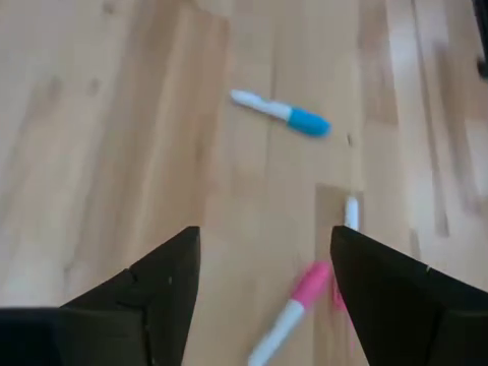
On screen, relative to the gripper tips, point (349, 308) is lower.
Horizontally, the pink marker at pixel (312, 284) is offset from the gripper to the right.
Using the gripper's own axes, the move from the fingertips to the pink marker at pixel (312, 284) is 42 mm right, 90 mm down and 99 mm forward.
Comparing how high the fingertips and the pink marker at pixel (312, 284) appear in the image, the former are higher.
